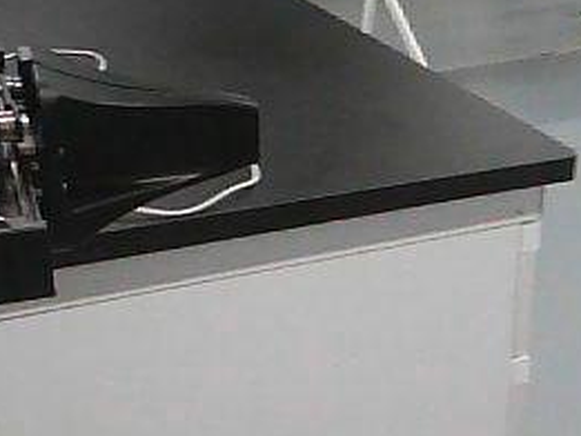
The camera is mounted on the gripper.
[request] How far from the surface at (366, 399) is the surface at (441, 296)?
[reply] About 0.117 m.
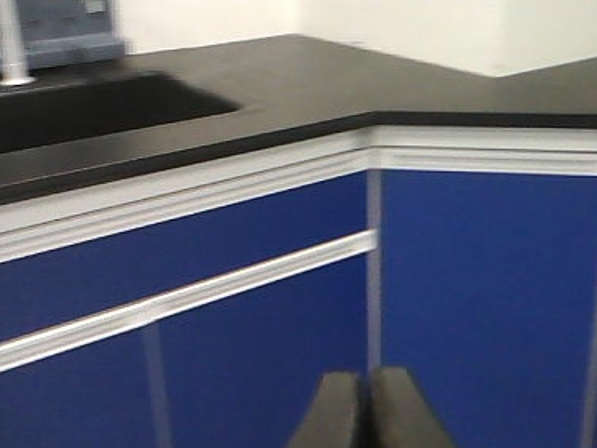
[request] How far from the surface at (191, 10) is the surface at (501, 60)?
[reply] About 0.742 m.
